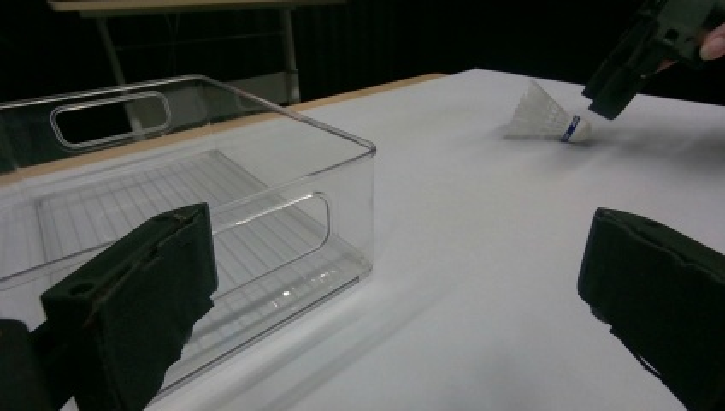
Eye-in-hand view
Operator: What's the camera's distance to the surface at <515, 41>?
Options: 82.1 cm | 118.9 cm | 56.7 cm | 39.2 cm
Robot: 118.9 cm
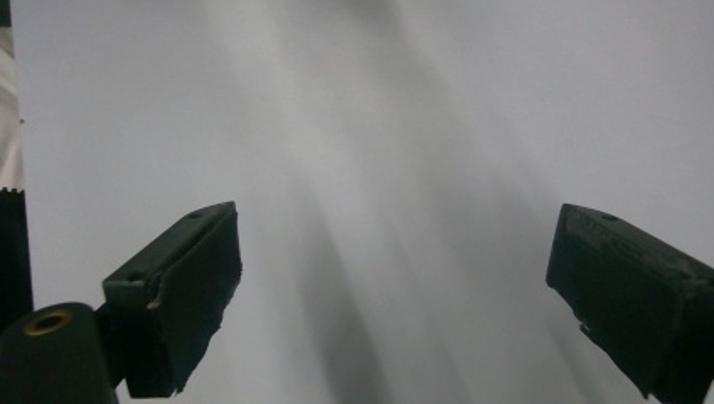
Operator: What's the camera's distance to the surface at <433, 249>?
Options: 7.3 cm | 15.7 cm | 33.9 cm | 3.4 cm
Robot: 15.7 cm
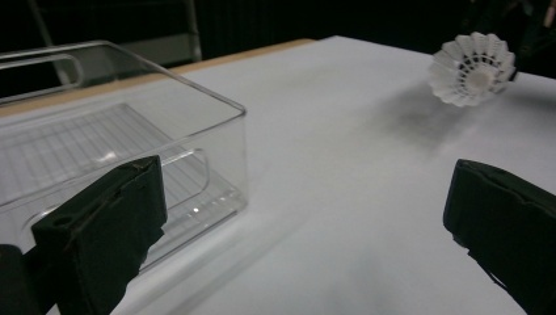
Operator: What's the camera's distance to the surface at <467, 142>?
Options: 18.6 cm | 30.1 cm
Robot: 30.1 cm
